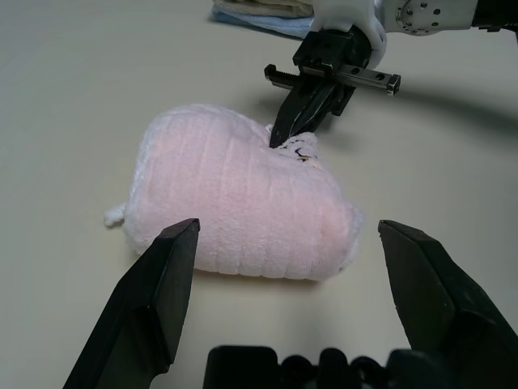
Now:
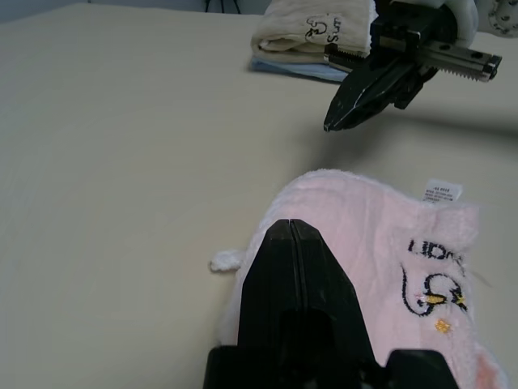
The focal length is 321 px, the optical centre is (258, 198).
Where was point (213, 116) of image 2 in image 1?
[163, 60]
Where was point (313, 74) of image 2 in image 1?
[271, 28]
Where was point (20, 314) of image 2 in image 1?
out of view
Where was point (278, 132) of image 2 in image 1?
[222, 78]
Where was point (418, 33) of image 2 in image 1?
moved
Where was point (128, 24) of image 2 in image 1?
out of view
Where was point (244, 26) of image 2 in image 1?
out of view
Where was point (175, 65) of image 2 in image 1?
[136, 10]
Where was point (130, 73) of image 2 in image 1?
[89, 15]
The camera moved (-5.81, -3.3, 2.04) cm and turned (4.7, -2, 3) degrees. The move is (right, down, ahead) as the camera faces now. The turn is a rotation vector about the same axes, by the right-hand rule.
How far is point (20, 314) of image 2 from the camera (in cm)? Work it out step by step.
Same point in image 1: out of view, so can't triangulate
Depth ~ 21.8 cm
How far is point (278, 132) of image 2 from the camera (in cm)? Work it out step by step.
Same point in image 1: (222, 78)
Lens distortion: small
Without the rotation = (222, 78) rotated by (-4.7, 2, -3) degrees = (229, 109)
Shift in x = 229 - 278 = -49 px
Pixels from centre = 229 - 258 = -29 px
Depth = (focal length * move right - pixels from centre * move ahead) / shift = (321 * (-5.81) - (-29) * 2.04) / (-49) = (-1865.01 - (-59.16)) / (-49) = -1805.85 / (-49) = 36.9 cm
